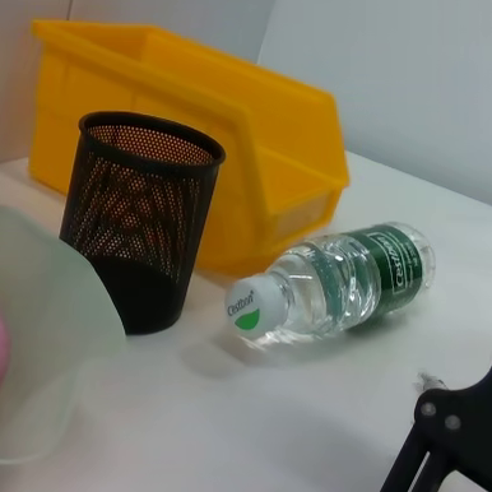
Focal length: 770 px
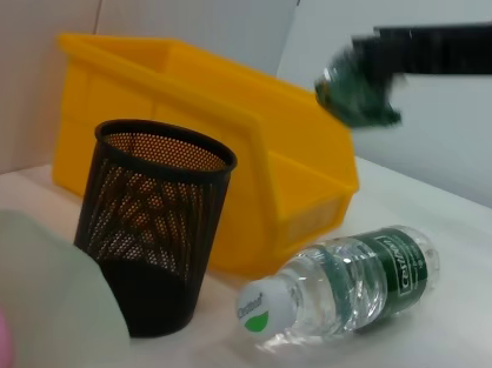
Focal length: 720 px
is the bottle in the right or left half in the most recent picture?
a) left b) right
b)

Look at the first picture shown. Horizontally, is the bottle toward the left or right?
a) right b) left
a)

